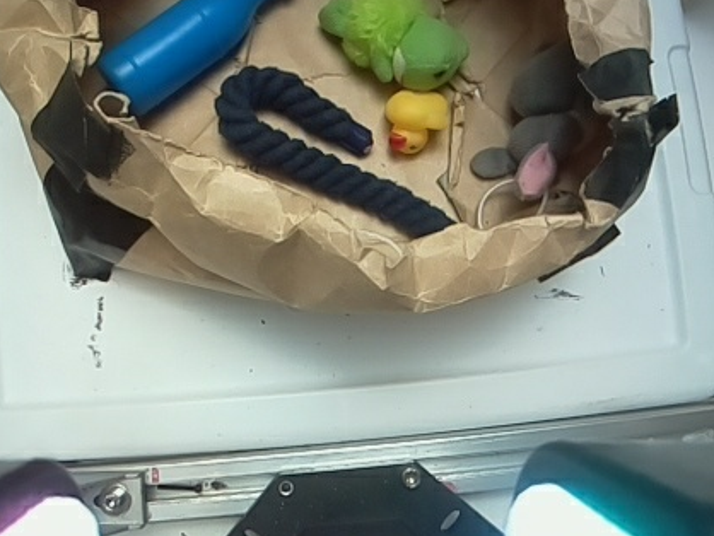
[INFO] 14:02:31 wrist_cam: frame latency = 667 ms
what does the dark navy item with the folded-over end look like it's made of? It looks like twisted rope, probably cotton or a similar fiber.
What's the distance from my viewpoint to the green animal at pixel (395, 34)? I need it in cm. 29 cm
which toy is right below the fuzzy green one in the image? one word Duck
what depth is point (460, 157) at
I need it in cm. 30 cm
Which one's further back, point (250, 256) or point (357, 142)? point (357, 142)
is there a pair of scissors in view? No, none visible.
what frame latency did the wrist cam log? 667 ms
